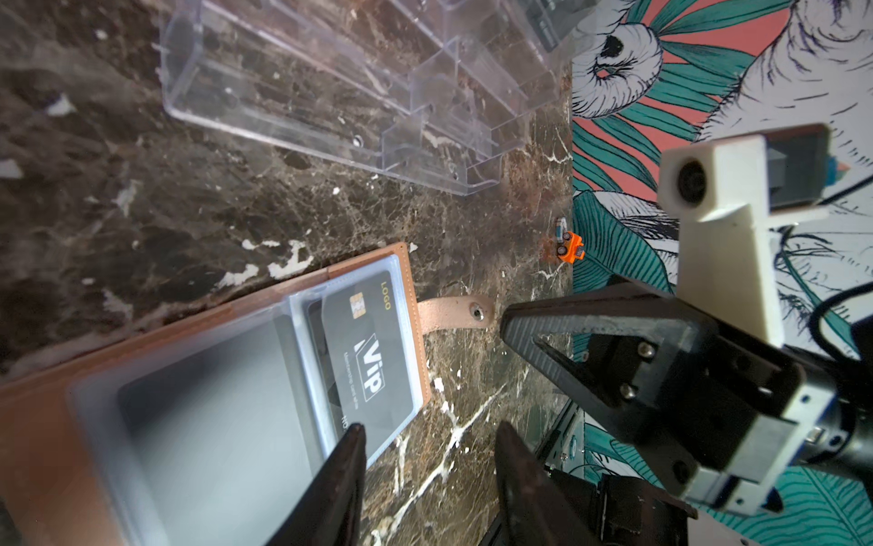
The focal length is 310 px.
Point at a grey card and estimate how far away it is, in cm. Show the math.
Pixel: (359, 313)
Opposite edges: (353, 285), (385, 441)
Span in the image = sqrt((385 - 353)^2 + (441 - 285)^2) = 159 px
True span: about 8.5 cm
Distance from the camera = focal length * true span / span in the image = 310 * 8.5 / 159 = 16.6 cm
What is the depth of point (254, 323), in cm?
11.7
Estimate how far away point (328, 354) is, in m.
0.142
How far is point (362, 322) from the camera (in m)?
0.158
